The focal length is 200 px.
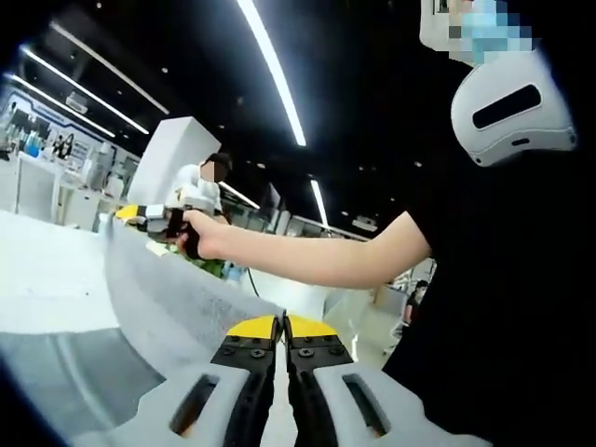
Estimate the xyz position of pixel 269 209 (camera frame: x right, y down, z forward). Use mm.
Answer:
(-206, -181, 2222)

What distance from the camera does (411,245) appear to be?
27.0 centimetres

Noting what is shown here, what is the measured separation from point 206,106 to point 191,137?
2.047 feet

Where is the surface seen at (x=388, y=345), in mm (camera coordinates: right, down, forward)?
(1703, 2004, 2561)

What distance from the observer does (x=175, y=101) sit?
101.92 inches

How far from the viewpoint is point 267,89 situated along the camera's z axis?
85.48 inches

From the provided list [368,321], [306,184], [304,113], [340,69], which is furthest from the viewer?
[306,184]

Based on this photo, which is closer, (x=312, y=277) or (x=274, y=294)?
(x=312, y=277)

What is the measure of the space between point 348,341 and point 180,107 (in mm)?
4969

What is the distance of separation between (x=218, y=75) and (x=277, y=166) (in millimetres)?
2443

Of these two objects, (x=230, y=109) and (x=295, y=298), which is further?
(x=230, y=109)

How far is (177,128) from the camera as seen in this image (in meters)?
2.884

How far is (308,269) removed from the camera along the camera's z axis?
0.980 ft

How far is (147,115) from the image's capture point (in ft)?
10.075

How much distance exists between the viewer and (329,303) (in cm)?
126.2

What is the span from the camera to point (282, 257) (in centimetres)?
29.9

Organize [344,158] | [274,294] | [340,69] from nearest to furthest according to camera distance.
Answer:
[274,294], [340,69], [344,158]

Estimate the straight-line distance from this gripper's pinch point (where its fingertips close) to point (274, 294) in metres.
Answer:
1.078

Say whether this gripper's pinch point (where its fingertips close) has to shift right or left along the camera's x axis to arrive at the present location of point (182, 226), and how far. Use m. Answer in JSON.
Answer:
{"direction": "left", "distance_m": 0.173}

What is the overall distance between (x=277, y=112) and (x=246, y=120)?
66.1cm

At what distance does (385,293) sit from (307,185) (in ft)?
12.898

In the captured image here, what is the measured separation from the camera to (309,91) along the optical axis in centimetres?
201.8

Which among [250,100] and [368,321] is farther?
[368,321]

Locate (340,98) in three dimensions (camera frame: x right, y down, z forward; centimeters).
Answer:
(64.0, -155.6, 197.9)

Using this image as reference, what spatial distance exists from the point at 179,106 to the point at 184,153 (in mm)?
968

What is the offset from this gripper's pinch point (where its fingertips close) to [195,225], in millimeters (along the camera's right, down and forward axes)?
(-145, -51, 166)

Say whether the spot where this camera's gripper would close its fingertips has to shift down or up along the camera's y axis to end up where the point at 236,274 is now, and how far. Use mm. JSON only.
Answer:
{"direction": "down", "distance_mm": 154}
